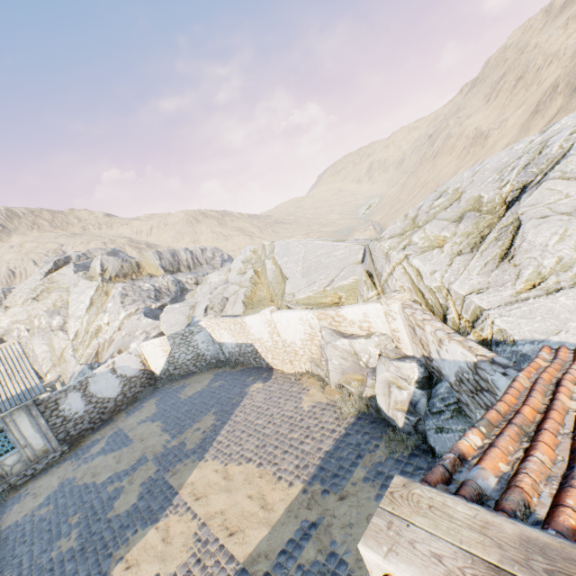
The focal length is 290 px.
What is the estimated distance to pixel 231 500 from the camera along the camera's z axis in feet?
25.9

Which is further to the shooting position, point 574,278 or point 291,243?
point 291,243

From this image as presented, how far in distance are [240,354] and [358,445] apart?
33.2 ft

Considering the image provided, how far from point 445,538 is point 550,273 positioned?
284 inches

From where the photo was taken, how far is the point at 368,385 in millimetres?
8648

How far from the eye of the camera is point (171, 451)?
448 inches

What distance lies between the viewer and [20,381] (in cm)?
1466

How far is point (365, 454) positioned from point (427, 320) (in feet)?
12.9

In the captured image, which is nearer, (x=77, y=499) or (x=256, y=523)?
(x=256, y=523)

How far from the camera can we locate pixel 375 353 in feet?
30.5

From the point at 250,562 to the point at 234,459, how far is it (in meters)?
3.48

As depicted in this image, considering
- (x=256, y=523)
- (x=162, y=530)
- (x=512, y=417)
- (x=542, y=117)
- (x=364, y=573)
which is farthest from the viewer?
(x=542, y=117)

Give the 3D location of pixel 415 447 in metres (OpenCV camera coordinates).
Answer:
(3.20, 4.01, 7.23)

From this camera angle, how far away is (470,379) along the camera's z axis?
526cm

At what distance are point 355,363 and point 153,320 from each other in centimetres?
2008

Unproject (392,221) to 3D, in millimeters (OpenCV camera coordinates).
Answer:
(21639, -13652, 59438)

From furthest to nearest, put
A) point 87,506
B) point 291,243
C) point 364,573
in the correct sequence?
1. point 291,243
2. point 87,506
3. point 364,573

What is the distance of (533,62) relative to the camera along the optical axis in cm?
5709

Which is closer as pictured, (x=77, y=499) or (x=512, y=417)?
(x=512, y=417)

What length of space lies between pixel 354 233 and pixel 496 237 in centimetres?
5564

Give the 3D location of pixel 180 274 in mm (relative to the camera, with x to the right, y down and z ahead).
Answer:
(-14121, -1832, 37812)

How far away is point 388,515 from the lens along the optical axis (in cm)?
149

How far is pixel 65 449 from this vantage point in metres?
15.0
